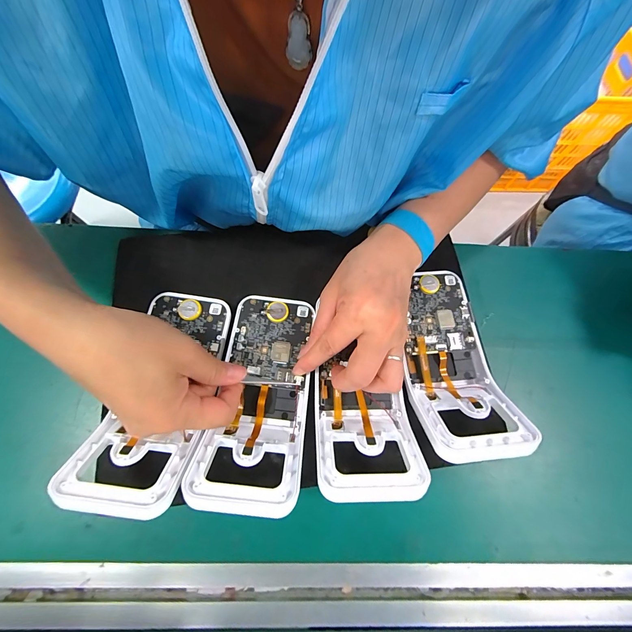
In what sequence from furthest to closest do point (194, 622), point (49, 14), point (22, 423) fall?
point (22, 423) → point (194, 622) → point (49, 14)

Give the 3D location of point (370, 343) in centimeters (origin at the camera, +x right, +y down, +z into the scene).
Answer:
(3.9, 2.0, 21.9)

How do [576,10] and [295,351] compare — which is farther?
[295,351]

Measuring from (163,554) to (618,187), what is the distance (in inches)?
27.08

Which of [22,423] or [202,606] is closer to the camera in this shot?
[202,606]

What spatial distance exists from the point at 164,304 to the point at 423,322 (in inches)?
9.53

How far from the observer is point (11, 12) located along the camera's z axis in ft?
0.489

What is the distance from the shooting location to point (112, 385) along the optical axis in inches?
6.88

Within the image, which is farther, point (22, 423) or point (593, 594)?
point (22, 423)

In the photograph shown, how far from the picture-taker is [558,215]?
532 mm

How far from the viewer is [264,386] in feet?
0.862

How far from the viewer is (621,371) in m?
0.311

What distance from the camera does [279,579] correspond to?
240mm

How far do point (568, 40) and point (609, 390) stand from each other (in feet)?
1.027

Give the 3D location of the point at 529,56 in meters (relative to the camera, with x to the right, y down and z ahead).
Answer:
(0.128, -0.155, 0.182)

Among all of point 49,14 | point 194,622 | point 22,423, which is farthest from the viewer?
point 22,423

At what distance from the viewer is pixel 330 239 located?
319 millimetres

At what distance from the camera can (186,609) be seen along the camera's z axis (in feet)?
0.773

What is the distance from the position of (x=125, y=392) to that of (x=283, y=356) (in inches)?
4.91

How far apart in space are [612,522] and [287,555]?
0.280 m

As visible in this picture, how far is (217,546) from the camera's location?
253mm

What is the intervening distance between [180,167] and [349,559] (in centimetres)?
31.7

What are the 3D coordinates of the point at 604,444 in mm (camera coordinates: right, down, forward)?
(279, 124, 294)
